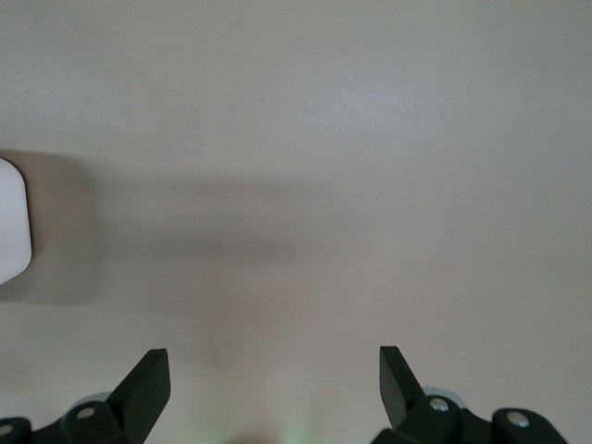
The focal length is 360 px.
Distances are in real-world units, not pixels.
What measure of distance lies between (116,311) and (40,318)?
0.453 feet

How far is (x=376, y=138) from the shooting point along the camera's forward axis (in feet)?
1.740

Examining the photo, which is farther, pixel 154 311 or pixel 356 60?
pixel 154 311

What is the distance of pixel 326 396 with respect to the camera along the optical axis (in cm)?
63.8

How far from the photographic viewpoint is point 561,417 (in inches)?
24.87

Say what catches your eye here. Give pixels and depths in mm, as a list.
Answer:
- box (11, 222): 514 mm

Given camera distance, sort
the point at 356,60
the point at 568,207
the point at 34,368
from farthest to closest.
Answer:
the point at 34,368 → the point at 568,207 → the point at 356,60

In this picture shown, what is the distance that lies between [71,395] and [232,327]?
0.338 metres

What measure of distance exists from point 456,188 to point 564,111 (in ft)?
0.600

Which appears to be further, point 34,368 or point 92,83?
point 34,368

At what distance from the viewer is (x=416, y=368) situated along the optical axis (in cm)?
61.8

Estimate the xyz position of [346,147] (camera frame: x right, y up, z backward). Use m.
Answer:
(0.072, 0.113, -0.535)

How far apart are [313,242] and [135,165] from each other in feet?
0.988

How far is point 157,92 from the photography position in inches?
20.65

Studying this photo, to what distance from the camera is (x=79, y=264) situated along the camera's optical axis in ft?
1.943

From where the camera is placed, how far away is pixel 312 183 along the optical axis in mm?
549

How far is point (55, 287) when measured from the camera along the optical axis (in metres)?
0.603

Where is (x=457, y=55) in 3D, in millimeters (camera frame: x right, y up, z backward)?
(224, 237, -500)
